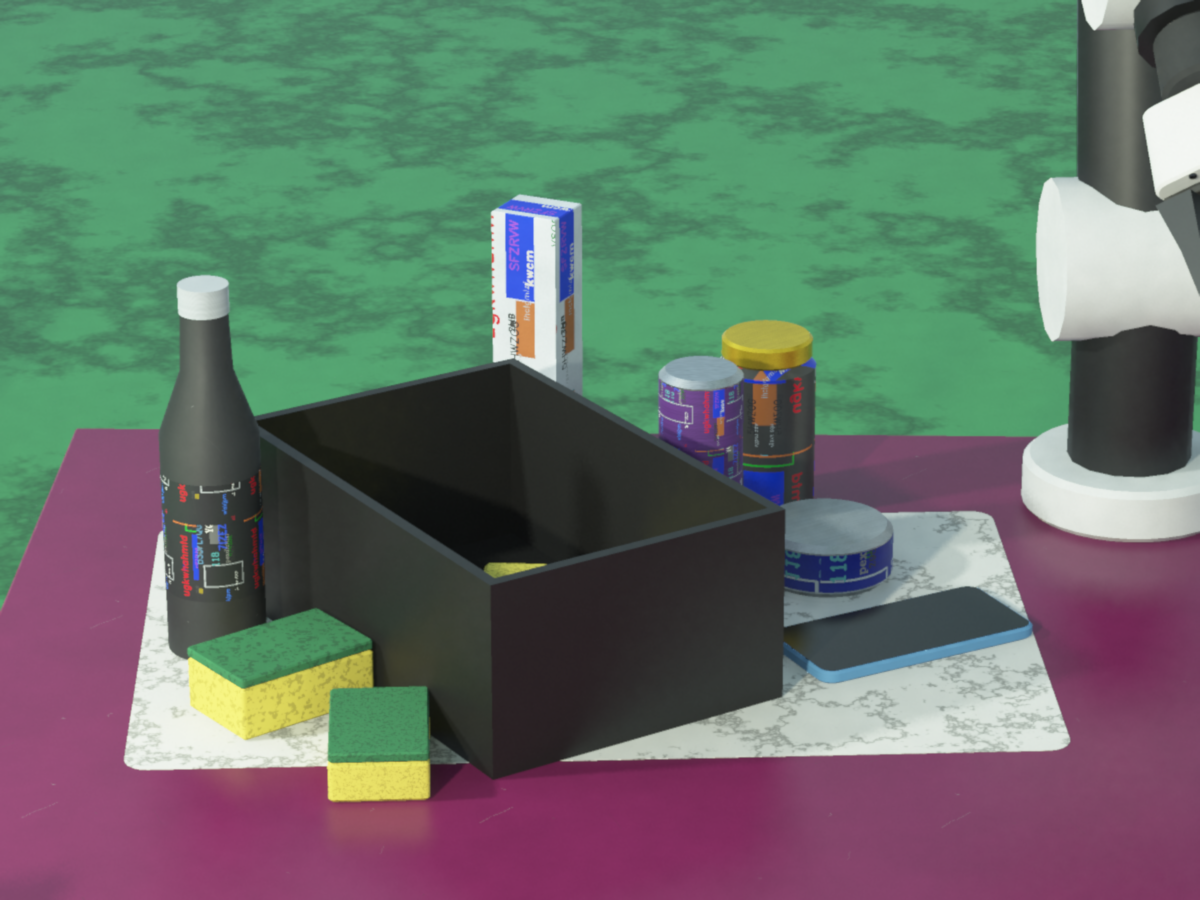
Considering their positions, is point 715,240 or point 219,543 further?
point 715,240

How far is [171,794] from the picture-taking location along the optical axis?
2.226 meters

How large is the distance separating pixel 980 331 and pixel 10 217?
1284mm

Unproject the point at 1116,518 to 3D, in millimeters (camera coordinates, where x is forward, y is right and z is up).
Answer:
(2549, 332, -44)

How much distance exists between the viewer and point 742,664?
2.316m

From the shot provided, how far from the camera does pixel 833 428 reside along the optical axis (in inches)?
173.47

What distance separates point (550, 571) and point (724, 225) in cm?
287.6

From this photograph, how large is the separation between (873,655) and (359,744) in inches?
13.43

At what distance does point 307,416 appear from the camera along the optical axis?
8.039 feet

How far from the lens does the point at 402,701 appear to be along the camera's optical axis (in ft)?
7.436

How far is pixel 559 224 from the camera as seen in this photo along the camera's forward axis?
2596mm

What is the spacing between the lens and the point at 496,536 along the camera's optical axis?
100.77 inches

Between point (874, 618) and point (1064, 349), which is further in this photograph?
point (1064, 349)

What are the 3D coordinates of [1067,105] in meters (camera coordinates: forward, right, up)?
(5.550, 0.654, 0.482)

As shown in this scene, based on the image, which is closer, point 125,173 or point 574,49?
point 125,173

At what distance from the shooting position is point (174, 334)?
15.398 ft

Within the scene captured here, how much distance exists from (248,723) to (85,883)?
188mm
